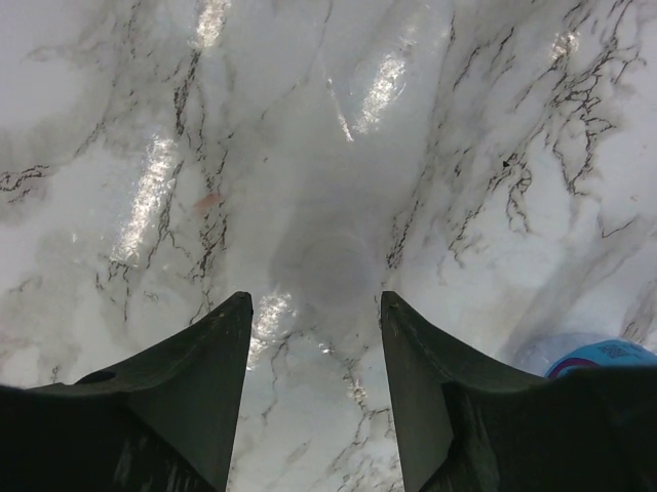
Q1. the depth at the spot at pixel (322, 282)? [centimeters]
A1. The estimated depth of the spot at pixel (322, 282) from the camera is 17.6 centimeters.

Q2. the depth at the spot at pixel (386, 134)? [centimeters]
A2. The estimated depth of the spot at pixel (386, 134) from the camera is 15.7 centimeters.

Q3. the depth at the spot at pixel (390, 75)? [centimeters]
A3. The estimated depth of the spot at pixel (390, 75) from the camera is 15.0 centimeters.

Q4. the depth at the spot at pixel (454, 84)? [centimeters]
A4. The estimated depth of the spot at pixel (454, 84) from the camera is 15.2 centimeters.

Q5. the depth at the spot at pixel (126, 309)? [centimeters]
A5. The estimated depth of the spot at pixel (126, 309) from the camera is 17.4 centimeters.

